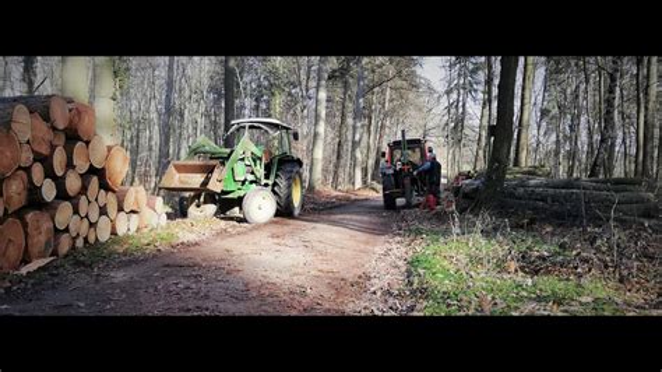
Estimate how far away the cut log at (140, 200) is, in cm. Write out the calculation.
Edge pixels: (140, 185), (140, 211)
Real span ~ 33.6 cm
Span in pixels = 211 - 185 = 26 px
Focal length ~ 450 px
Distance from the camera = focal length * real span / span in pixels = 450 * 33.6 / 26 = 581.5 cm
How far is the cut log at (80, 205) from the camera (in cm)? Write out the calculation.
Edge pixels: (81, 194), (81, 216)
Real span ~ 23.3 cm
Span in pixels = 216 - 194 = 22 px
Distance from the camera = focal length * real span / span in pixels = 450 * 23.3 / 22 = 476.6 cm
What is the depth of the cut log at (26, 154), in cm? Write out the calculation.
Edge pixels: (26, 143), (25, 167)
Real span ~ 22.0 cm
Span in pixels = sqrt((26 - 25)**2 + (167 - 143)**2) = 24 px
Distance from the camera = focal length * real span / span in pixels = 450 * 22.0 / 24 = 412.5 cm
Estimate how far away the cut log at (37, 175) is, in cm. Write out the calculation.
Edge pixels: (37, 161), (37, 186)
Real span ~ 23.2 cm
Span in pixels = 186 - 161 = 25 px
Distance from the camera = focal length * real span / span in pixels = 450 * 23.2 / 25 = 417.6 cm
